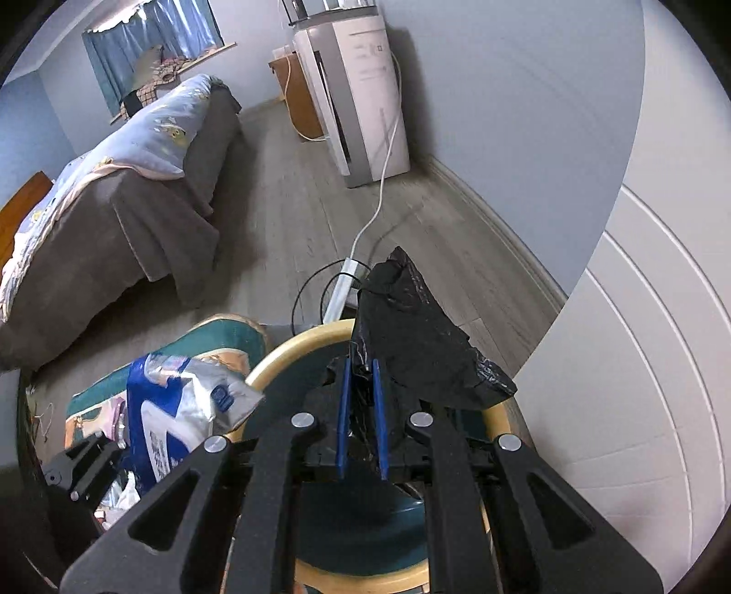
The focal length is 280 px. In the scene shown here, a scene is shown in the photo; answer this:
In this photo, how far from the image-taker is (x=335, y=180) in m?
0.97

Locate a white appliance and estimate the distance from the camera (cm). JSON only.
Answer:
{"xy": [366, 91], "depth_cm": 65.1}

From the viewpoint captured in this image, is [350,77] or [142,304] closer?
[350,77]

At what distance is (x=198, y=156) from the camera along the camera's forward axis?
2.874 feet

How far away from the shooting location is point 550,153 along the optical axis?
1.108ft

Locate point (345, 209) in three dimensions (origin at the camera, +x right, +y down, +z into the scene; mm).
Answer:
(-52, -278, 841)

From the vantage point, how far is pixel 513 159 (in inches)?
17.48

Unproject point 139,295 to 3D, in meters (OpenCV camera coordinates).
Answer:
(-0.887, -0.016, 0.861)

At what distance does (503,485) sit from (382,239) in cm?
70.4

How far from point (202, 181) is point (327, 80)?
0.62 metres

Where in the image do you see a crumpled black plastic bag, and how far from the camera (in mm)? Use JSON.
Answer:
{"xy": [411, 338], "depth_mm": 133}

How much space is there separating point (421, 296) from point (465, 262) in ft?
1.72

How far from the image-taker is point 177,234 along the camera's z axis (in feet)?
2.15

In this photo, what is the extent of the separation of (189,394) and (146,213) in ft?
2.20

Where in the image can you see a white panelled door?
[639, 365]

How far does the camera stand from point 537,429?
0.35m

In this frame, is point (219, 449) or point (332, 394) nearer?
point (219, 449)

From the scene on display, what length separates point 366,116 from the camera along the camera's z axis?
71.7 cm

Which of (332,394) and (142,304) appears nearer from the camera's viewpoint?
(332,394)

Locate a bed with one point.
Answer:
(113, 182)

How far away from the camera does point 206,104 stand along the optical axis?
997 millimetres
